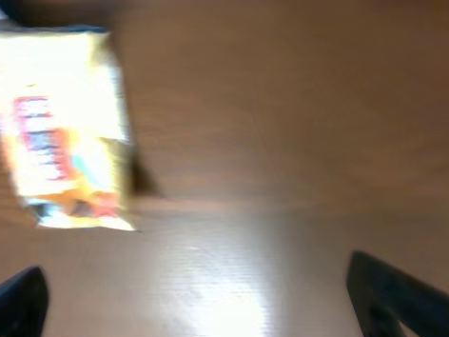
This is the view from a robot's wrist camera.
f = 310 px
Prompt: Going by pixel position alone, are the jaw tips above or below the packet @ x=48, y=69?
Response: below

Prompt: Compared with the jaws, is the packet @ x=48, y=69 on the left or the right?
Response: left

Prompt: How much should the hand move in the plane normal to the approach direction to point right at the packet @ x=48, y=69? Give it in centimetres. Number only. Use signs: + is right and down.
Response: (-12.5, -3.9)

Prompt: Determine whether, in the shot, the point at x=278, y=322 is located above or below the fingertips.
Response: below

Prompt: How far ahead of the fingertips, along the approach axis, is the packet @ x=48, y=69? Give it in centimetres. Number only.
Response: 21.2

